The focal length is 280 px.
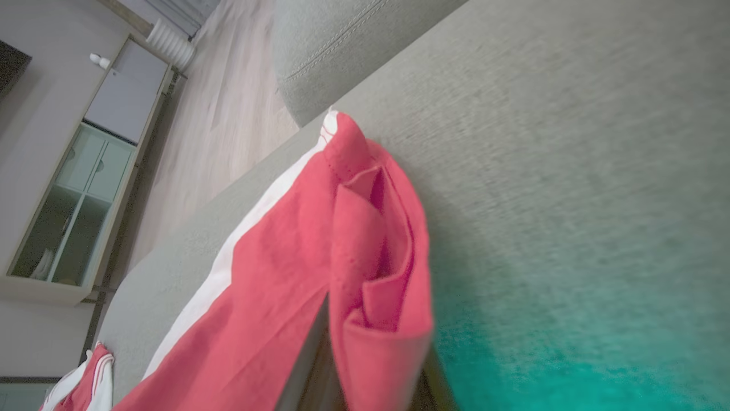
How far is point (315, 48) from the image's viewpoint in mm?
330

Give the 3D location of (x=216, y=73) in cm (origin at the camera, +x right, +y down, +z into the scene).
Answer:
(-102.0, -105.5, 188.8)

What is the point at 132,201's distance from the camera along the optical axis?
2.070 m

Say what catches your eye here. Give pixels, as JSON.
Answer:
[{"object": "red cloth", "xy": [371, 256]}]

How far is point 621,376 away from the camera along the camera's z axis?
0.061 meters

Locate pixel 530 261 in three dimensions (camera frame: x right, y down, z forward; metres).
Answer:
(0.048, 0.009, 0.081)

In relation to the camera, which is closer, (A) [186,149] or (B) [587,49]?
(B) [587,49]

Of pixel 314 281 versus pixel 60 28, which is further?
pixel 60 28

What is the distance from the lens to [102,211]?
65.70 inches

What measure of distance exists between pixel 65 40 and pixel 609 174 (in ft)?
11.263

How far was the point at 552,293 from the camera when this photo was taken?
75mm

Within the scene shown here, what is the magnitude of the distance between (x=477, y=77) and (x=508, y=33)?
0.082 feet

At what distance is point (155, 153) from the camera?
2206 millimetres

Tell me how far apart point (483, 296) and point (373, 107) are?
125 millimetres

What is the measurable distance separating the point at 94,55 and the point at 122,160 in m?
1.191

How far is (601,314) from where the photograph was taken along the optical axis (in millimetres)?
67

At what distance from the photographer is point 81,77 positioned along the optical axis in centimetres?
206.6

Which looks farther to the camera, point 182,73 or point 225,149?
point 182,73
